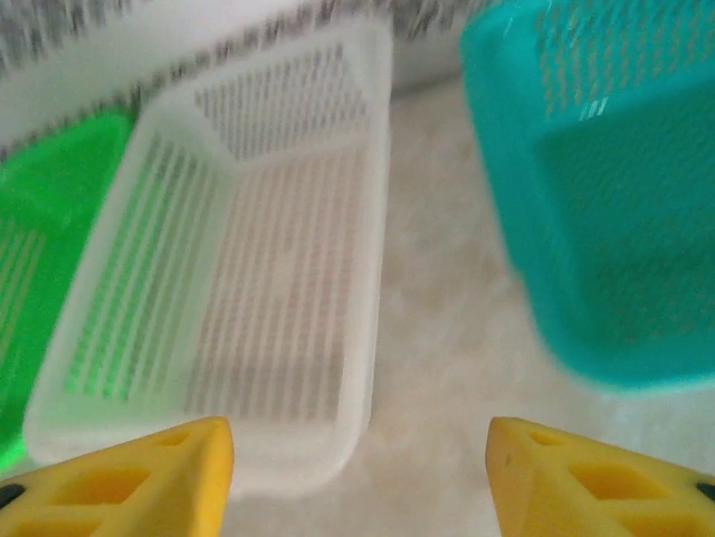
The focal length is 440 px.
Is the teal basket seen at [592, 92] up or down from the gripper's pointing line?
up
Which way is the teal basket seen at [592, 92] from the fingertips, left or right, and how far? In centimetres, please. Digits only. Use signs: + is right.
+18.0
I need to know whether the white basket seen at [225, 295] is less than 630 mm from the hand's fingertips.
yes
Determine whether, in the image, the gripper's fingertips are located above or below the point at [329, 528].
above
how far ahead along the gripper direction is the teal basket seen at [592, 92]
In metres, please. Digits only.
0.289
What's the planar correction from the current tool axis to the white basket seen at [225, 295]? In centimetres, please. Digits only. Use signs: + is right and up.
(-12.5, -12.8)
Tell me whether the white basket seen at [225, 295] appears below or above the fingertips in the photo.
above
